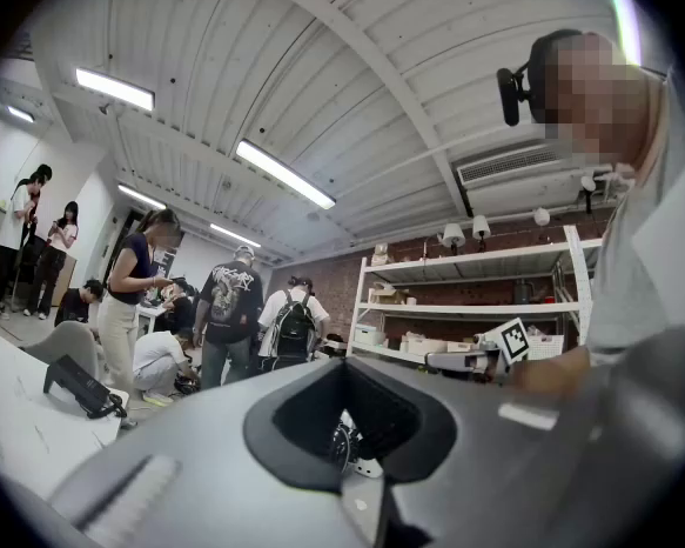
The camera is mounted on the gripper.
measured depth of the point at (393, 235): 2.715 metres.
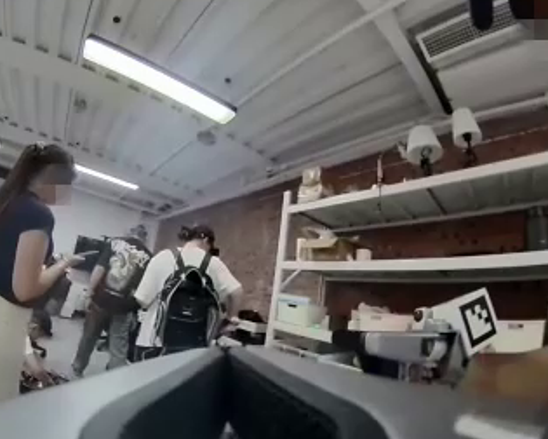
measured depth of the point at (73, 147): 3.245 metres.
